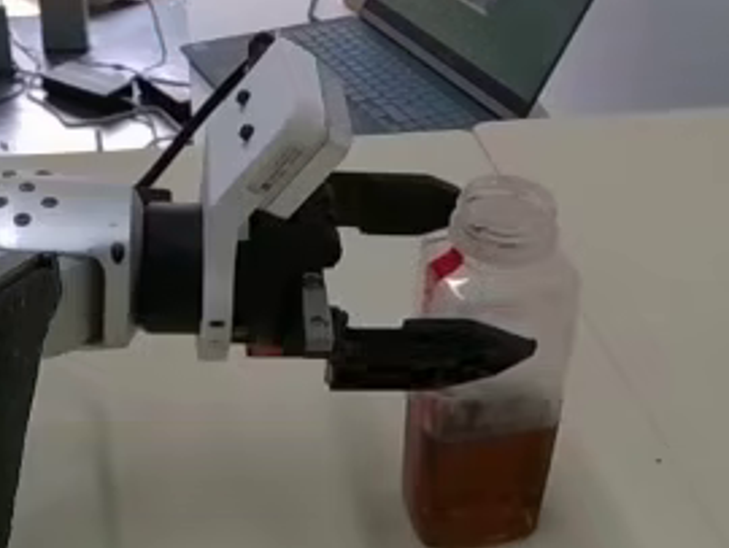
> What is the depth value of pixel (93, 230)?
Approx. 14.2 inches
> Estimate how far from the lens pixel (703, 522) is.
Approx. 19.0 inches
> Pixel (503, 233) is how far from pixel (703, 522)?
Approx. 6.9 inches
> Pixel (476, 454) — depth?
Approx. 17.3 inches
